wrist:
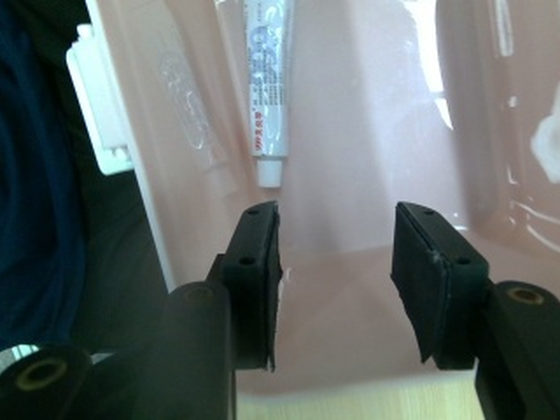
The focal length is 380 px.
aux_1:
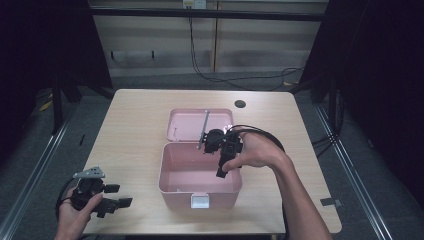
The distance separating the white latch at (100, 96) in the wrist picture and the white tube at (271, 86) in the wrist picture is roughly 11.6 cm.
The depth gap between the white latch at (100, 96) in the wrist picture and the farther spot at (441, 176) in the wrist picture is 11.1 cm.
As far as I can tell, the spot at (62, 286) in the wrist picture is 32.7 cm from the camera.
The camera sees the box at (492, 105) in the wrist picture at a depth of 21.7 cm.
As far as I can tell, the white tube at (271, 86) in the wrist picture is 21.8 cm from the camera.
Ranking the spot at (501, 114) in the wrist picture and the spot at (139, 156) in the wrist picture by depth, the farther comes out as the spot at (501, 114) in the wrist picture.
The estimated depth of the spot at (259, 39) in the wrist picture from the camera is 21.5 cm.
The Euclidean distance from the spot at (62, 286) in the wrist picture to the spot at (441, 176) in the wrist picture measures 31.0 cm.
